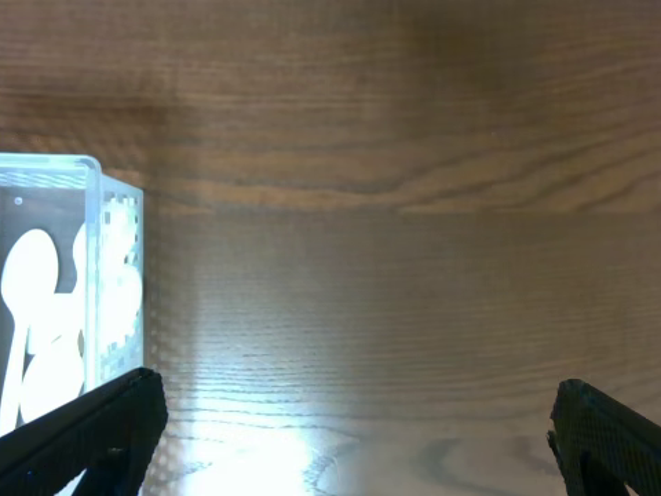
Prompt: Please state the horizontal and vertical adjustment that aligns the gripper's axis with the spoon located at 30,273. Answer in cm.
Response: left by 23.9 cm, down by 8.2 cm

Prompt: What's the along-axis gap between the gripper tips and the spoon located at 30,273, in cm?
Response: 21.4 cm

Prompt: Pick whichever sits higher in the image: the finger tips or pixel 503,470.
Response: the finger tips

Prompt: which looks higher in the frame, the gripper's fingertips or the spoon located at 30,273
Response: the spoon located at 30,273

